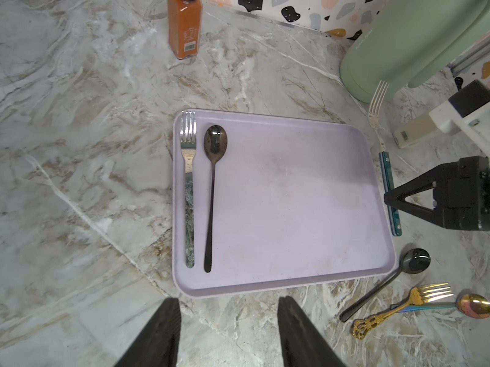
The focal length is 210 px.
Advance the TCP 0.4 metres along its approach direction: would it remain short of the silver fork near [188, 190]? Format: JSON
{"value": false}
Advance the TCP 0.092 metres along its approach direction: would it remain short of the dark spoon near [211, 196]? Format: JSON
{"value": true}
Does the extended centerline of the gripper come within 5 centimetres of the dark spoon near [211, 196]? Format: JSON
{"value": false}
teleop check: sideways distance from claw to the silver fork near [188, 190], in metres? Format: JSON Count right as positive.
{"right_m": -0.064}
